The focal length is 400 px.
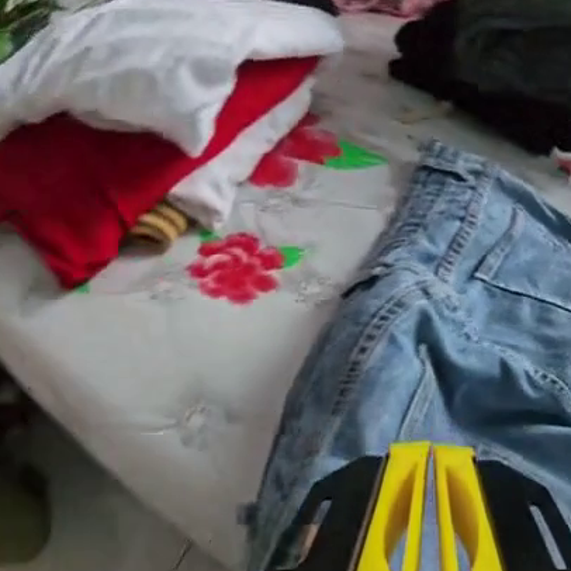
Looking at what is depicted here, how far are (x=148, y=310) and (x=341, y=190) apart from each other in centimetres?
21.2

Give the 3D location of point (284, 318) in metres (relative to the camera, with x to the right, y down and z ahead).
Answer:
(0.000, 0.024, 0.305)

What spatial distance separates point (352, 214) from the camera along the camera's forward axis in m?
0.386

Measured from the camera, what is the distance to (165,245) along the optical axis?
34.6 cm

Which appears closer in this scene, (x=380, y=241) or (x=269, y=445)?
(x=269, y=445)

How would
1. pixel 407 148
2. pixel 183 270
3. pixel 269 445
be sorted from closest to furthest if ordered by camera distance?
pixel 269 445, pixel 183 270, pixel 407 148

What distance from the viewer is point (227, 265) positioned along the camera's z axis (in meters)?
0.339

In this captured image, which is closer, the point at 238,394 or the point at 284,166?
the point at 238,394

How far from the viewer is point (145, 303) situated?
1.021 feet

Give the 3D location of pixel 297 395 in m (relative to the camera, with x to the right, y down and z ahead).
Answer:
(0.006, 0.071, 0.258)

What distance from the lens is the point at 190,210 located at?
0.351 m

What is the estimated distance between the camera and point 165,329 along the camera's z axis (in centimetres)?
29.6

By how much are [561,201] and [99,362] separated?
54.5cm

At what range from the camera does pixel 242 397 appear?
0.263 m

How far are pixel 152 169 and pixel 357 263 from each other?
18.4 cm

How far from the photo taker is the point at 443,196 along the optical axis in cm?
38.2

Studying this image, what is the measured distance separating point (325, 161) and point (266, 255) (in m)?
0.151

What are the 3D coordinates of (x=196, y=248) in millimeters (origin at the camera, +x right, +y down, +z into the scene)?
(-75, -34, 352)

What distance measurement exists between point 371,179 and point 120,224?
0.244m

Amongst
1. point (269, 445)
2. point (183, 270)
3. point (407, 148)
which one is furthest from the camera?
point (407, 148)

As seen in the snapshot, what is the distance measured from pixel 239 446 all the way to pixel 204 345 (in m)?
0.079

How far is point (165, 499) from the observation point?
0.225 m
